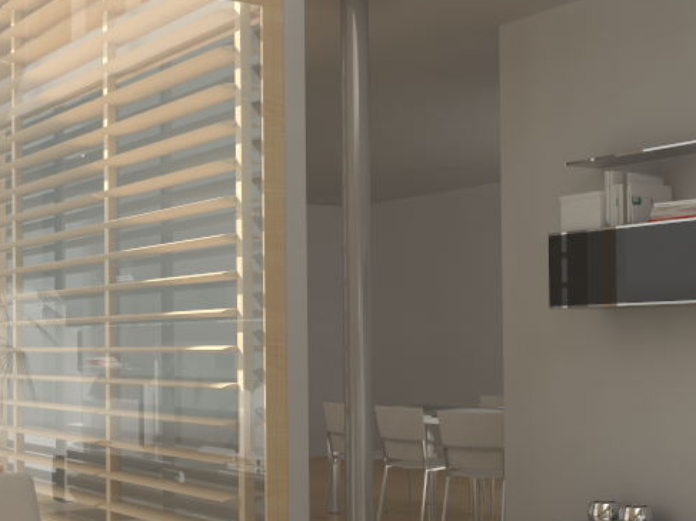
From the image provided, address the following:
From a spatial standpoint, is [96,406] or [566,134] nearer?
[96,406]

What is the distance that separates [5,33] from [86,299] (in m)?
1.00

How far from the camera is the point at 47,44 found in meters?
4.73

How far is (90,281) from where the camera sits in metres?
4.76

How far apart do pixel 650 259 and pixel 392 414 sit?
3.48 metres

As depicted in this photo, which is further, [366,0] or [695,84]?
[366,0]

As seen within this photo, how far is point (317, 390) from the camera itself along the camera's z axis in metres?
13.5

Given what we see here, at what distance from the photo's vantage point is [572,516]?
547 cm

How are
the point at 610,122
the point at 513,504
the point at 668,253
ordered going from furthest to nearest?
the point at 513,504 > the point at 610,122 > the point at 668,253

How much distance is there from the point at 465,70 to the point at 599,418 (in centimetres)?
239

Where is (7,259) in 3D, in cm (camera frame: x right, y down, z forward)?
(-122, 0, 459)

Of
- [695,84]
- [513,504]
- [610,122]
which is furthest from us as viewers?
[513,504]

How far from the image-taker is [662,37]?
16.8ft

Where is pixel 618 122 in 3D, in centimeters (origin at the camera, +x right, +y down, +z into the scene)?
(113, -58, 532)

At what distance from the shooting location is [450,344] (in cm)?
1238

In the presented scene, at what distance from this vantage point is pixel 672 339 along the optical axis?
502cm

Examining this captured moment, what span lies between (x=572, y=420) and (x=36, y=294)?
92.4 inches

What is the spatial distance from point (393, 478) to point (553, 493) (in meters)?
5.71

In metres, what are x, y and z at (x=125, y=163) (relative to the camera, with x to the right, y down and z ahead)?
(-0.84, -0.37, 4.86)

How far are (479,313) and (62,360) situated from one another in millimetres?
7704

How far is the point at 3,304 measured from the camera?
4.57 metres

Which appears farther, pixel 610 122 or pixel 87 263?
pixel 610 122

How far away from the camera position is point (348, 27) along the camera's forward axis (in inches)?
213
